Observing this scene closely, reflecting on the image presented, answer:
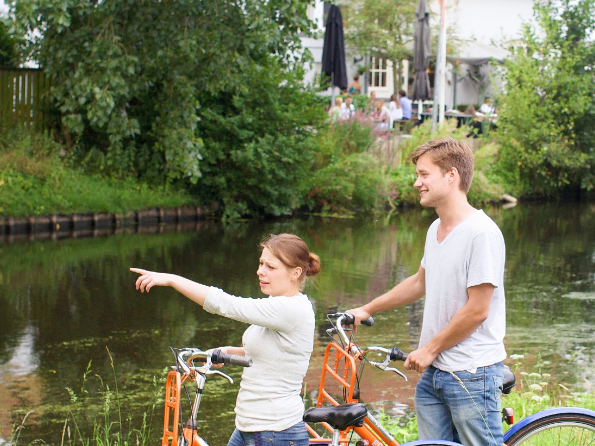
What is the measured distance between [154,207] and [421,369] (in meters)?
18.1

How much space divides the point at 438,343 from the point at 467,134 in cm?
2575

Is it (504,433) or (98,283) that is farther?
(98,283)

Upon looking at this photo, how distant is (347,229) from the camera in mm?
22815

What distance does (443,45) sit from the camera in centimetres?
2743

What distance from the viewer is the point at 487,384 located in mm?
4881

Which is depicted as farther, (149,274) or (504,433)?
(504,433)

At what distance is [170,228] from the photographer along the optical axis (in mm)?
22220

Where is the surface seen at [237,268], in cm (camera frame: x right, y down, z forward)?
(-83, 63, 1732)

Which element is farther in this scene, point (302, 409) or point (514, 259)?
point (514, 259)

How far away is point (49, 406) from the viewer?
9.71m

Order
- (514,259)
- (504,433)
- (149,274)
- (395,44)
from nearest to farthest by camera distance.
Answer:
(149,274) < (504,433) < (514,259) < (395,44)

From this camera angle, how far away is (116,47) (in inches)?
752

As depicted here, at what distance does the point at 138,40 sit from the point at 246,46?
1687mm

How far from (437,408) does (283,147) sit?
18651 millimetres

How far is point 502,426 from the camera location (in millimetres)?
5242

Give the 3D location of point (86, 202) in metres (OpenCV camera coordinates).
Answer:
(-3.60, -0.35, 21.52)

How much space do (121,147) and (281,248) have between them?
18.6 meters

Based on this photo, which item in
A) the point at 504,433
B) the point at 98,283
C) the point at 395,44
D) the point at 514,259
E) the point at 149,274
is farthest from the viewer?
the point at 395,44

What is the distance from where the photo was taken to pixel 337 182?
24.9 m

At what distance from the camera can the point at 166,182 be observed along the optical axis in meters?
23.3

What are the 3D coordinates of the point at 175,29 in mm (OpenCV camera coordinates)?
(-1909, -3041, 19715)

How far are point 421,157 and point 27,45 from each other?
668 inches
